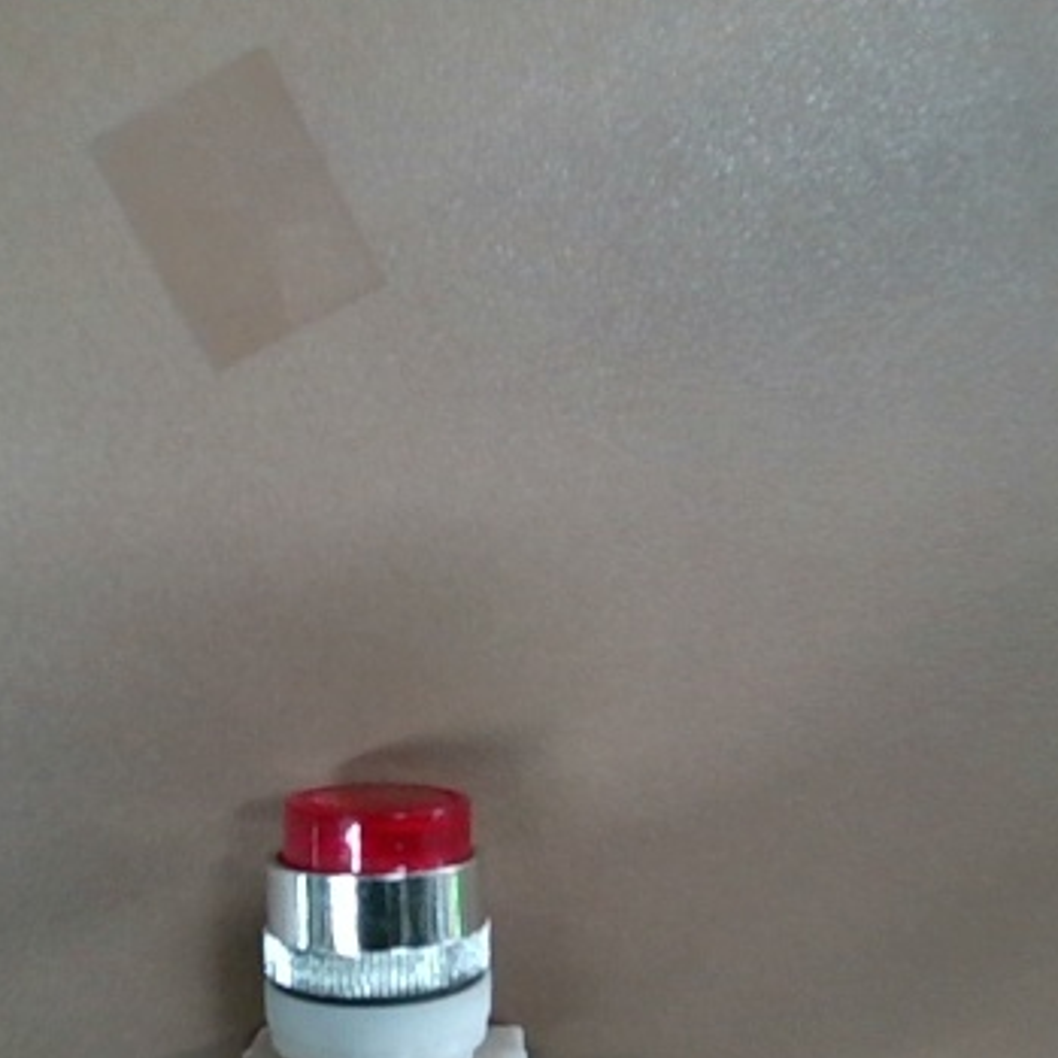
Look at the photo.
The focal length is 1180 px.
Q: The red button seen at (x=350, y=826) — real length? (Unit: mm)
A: It comes to about 23 millimetres.
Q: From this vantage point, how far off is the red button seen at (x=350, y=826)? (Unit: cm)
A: That's 14.3 centimetres.
